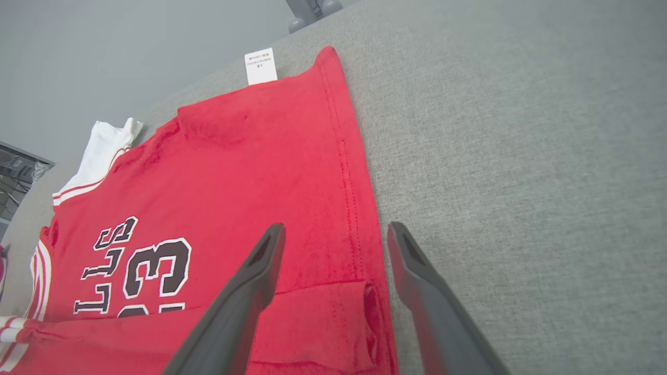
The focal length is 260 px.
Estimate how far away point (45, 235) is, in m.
0.32
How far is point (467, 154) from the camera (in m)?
0.14
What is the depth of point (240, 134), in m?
0.20
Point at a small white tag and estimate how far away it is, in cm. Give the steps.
Position in the image: (260, 63)
Endpoints: (246, 69), (274, 63)
Apparent size = √((274 - 246)² + (69 - 63)²) = 29 px
Real size ≈ 2.5 cm
Distance from the camera = focal length × real size / apparent size = 260 × 2.5 / 29 = 22.4 cm
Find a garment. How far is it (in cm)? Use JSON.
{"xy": [251, 164], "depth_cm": 19.1}
